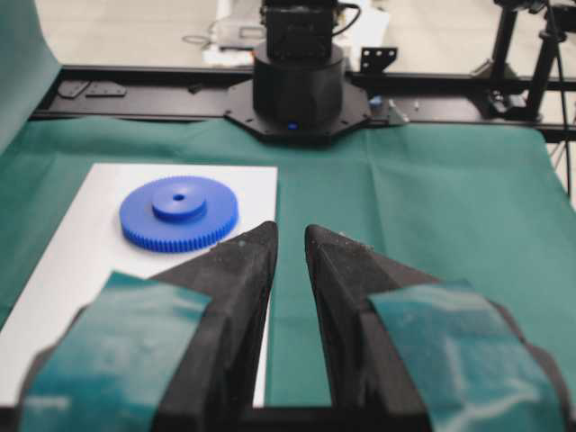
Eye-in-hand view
**So is pixel [97, 229] further from the camera than 100 centimetres, would you say? (Y/N)**
N

**Which of pixel [182, 165] and pixel [192, 231] is at the greater distance from the camera?**
pixel [182, 165]

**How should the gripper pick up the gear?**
Close the fingers gently around the raised round hub in its middle, so the teeth aren't damaged.

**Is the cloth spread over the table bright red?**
No, the cloth on the table is green.

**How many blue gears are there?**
Just one.

**the depth at pixel [469, 186], in centimeters? A rough figure will do. Say it as you would aloud.**
sixty-eight centimetres

**Does pixel [130, 146] appear closer to the camera than the small gear at pixel [177, 211] in this picture? (Y/N)**
N

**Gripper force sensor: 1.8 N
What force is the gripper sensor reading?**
The gripper force sensor reads 1.8 N.

